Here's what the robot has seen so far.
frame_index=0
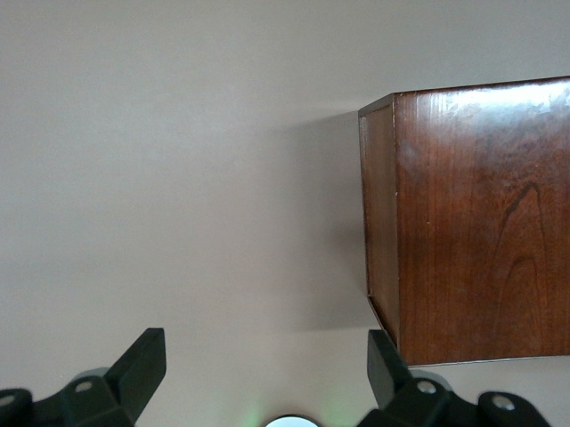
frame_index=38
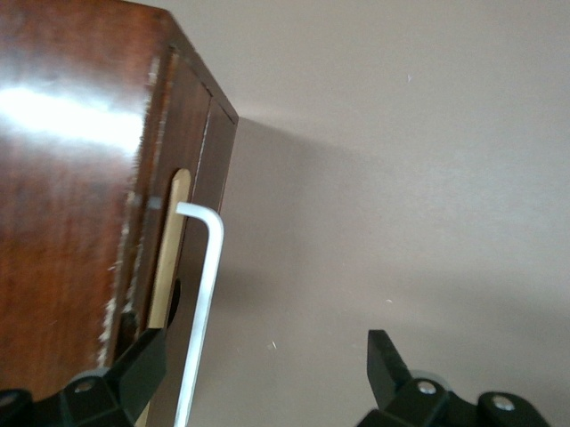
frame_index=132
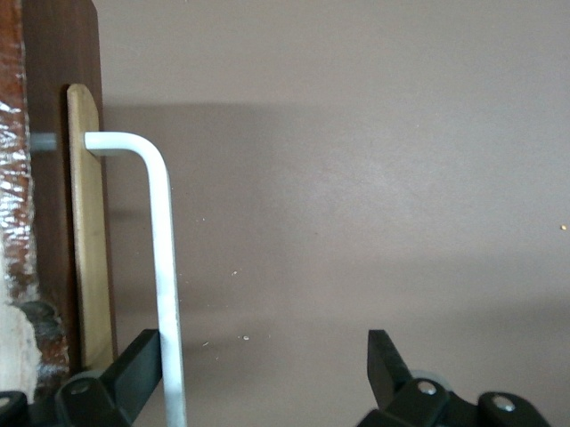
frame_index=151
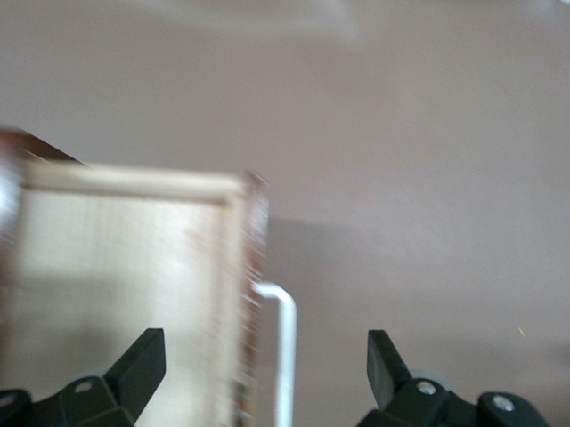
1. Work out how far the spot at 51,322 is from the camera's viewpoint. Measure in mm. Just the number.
224
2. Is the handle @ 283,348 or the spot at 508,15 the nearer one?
handle @ 283,348
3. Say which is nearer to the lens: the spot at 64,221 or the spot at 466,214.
spot at 64,221
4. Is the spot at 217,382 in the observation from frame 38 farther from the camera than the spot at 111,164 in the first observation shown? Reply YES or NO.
NO
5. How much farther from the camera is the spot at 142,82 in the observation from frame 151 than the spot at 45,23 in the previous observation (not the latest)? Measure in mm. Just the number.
295
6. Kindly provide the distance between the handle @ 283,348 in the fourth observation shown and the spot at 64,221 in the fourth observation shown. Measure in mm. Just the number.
278
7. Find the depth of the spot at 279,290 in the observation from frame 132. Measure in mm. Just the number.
289
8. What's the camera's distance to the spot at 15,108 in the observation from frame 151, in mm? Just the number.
394
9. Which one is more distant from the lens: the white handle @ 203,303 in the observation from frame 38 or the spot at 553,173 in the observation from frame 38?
spot at 553,173 in the observation from frame 38
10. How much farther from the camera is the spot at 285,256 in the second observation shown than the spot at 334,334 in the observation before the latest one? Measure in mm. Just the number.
79
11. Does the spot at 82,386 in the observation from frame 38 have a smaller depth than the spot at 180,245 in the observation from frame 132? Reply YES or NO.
YES
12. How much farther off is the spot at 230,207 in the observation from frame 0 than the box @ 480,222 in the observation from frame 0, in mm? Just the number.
218
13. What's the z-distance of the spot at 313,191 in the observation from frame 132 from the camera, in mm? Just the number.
297
